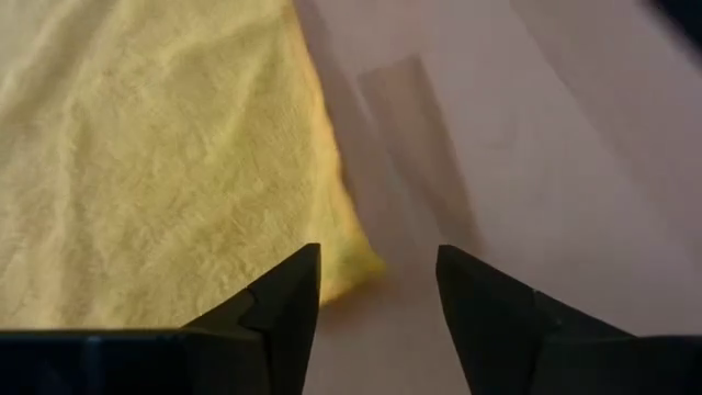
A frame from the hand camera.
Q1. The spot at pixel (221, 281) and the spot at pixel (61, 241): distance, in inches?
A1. 3.2in

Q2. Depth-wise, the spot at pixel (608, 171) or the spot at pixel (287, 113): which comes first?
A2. The spot at pixel (608, 171)

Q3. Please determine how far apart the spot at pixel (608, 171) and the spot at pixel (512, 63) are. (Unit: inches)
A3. 2.4in

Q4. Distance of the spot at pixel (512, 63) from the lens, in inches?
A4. 6.3in

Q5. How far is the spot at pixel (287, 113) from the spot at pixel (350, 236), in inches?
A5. 2.6in

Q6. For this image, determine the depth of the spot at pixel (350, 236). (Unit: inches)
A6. 5.6in

